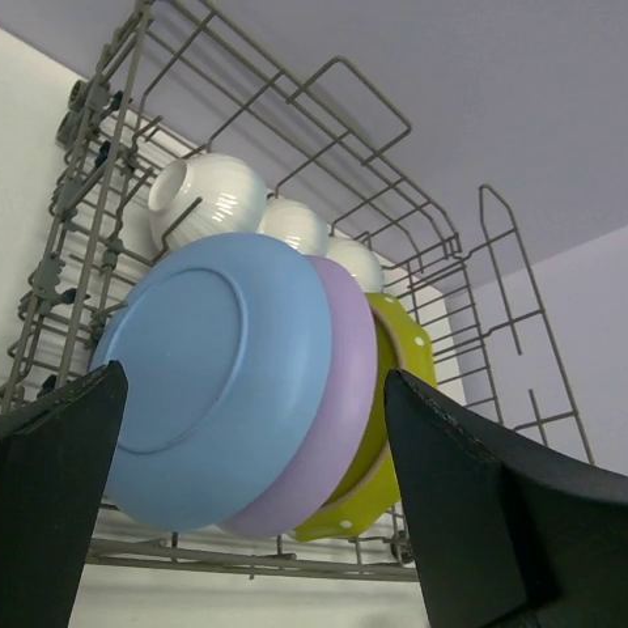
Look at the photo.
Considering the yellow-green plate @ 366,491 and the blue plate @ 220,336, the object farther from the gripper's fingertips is the yellow-green plate.
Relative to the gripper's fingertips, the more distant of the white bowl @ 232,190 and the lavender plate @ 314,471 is the white bowl.
